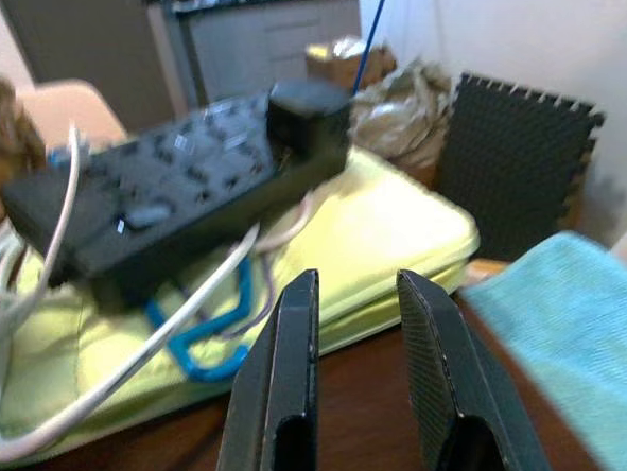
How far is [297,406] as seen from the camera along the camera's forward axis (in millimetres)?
66

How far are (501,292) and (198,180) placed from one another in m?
0.208

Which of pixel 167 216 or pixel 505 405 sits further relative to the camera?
pixel 167 216

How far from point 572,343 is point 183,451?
0.716 feet

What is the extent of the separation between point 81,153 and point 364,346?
0.580ft

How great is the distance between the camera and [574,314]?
0.874ft

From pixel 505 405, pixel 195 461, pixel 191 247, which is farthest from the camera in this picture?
pixel 191 247

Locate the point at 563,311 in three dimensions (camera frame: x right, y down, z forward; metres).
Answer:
(0.159, 0.048, 0.269)

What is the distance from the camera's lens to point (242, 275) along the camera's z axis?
22.3 centimetres

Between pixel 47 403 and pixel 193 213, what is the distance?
0.101m

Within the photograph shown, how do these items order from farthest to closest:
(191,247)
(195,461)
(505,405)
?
(191,247)
(195,461)
(505,405)

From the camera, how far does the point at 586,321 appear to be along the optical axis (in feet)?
0.857

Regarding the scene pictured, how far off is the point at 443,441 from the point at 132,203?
189mm

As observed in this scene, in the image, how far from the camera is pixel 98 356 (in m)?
0.188

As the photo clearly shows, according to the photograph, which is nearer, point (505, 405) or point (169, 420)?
point (505, 405)

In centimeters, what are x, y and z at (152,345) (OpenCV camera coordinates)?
(-6.3, 4.3, 17.1)

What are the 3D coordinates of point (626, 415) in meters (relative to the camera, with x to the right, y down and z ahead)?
(0.154, 0.088, 0.209)

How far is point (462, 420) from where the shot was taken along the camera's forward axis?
0.066 meters

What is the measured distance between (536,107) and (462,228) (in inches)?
35.91

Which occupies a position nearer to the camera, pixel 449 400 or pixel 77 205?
pixel 449 400

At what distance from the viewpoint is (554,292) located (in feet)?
0.924

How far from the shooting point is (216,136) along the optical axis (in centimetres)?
27.8

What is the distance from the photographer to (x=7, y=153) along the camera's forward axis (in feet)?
1.247
